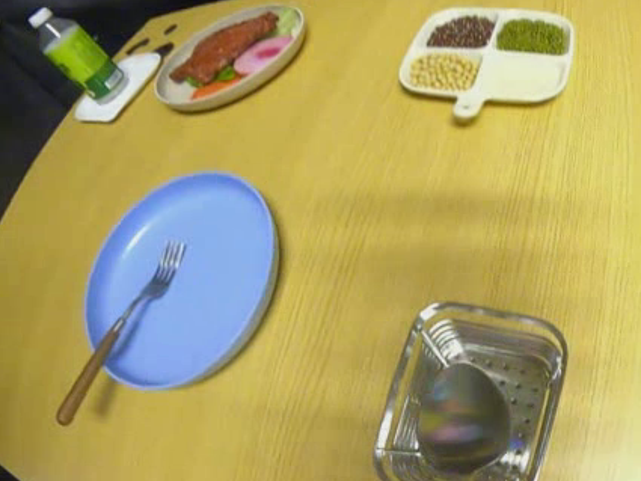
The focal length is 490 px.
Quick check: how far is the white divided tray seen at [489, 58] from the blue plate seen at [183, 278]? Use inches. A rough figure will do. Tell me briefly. About 14 inches, straight-line.
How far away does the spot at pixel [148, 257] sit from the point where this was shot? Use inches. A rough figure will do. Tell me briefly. Depth: 18 inches.
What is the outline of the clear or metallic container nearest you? Rectangular with rounded corners
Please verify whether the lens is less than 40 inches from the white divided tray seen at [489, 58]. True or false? true
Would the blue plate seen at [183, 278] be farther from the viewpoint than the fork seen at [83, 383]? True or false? true
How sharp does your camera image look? Slightly blurry
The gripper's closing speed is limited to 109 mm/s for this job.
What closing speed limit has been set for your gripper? My gripper's closing speed is limited to 109 mm/s.
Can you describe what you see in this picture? I see a wooden table with a fork on a blue plate, a metal basket, a divided dish of beans, a plate of food and a green-labelled bottle.
